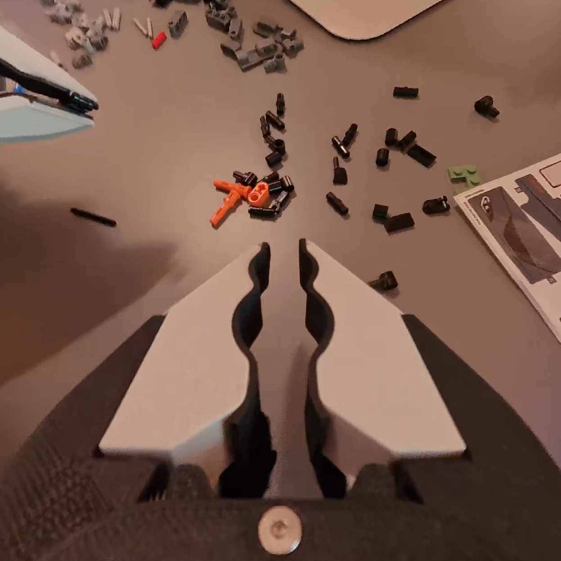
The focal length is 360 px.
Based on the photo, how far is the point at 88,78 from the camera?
0.917ft

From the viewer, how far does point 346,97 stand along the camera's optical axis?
24.8 centimetres

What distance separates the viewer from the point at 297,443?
16.9cm

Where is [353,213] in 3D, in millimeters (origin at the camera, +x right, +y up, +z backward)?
(43, 40, -213)

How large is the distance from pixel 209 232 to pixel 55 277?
0.094 metres

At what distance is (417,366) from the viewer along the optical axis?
8.0 centimetres

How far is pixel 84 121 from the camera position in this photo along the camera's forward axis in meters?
0.164

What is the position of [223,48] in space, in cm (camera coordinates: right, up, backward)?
(-4.2, 17.5, -27.2)

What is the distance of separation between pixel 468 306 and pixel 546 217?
7.2 cm

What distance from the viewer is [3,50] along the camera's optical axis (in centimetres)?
14.7

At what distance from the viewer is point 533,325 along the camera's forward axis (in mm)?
179

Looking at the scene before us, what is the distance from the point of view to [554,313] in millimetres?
178

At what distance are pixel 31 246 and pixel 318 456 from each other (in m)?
0.207

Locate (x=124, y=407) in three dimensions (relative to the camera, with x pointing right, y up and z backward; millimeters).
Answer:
(-30, -24, -71)

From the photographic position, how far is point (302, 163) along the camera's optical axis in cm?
23.1

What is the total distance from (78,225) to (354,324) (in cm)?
20.4
